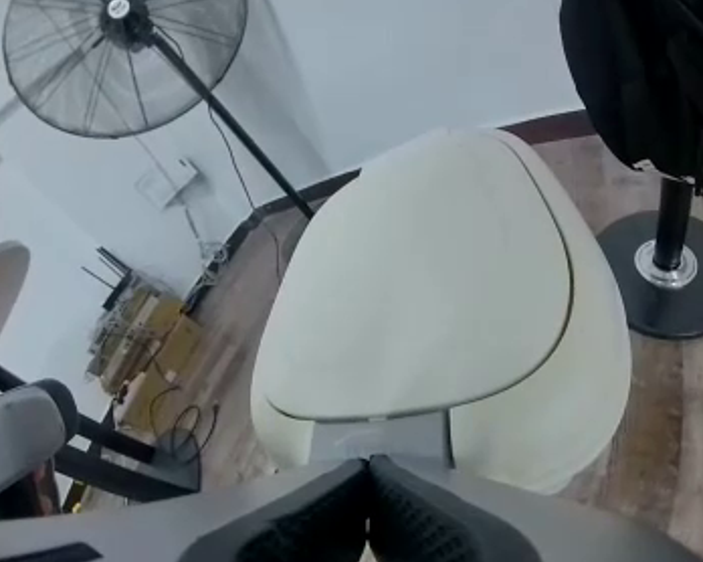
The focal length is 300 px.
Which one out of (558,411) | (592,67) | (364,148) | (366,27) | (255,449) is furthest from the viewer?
(364,148)

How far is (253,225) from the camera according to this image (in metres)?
2.02

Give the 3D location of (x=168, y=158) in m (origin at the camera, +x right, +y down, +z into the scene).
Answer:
(-1.063, -0.724, 1.608)

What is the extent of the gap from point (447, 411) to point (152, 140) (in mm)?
2049

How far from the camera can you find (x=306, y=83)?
1.11 m

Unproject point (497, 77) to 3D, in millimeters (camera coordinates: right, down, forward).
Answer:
(436, -628, 797)

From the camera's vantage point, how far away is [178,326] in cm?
142.0

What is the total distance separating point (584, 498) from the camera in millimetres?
304

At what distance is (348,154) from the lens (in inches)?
51.68

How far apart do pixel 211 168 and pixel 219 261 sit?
0.58 metres

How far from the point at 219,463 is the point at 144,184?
1.55 metres

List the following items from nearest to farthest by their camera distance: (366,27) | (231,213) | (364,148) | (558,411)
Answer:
(558,411) < (366,27) < (364,148) < (231,213)

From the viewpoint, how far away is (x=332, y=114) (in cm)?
117.5

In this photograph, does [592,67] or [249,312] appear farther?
[249,312]

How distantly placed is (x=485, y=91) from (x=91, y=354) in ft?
6.56

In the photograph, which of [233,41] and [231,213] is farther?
[231,213]

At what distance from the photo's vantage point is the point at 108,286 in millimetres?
1443

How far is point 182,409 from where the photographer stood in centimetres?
110.5

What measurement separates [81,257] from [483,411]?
6.457 ft

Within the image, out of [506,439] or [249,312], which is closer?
[506,439]

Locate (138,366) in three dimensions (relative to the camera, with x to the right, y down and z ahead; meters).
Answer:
(-1.056, 0.405, 1.315)

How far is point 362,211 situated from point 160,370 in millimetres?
1489

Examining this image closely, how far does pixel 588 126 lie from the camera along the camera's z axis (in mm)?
746
